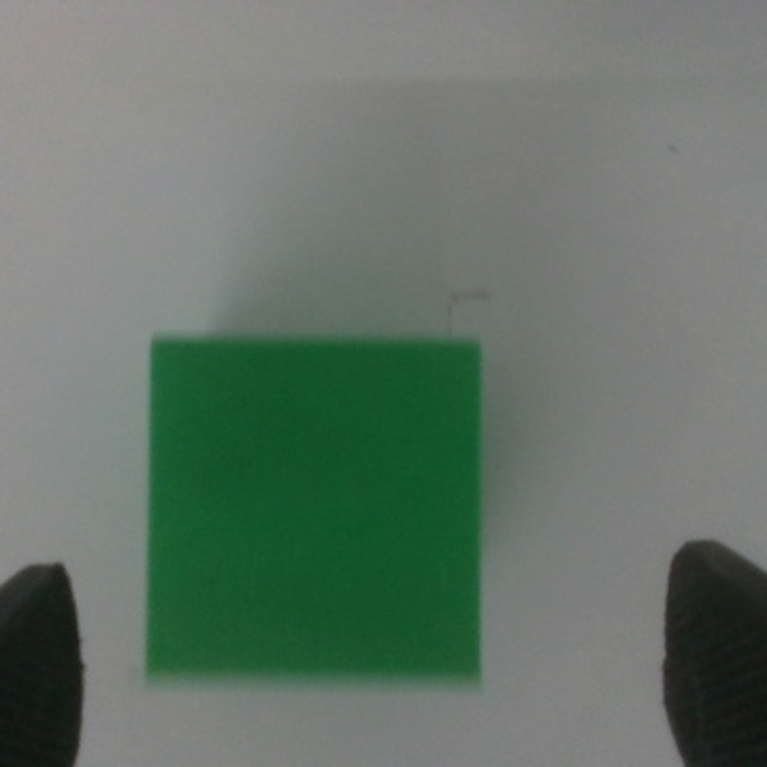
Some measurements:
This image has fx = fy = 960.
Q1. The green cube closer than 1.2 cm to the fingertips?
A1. No.

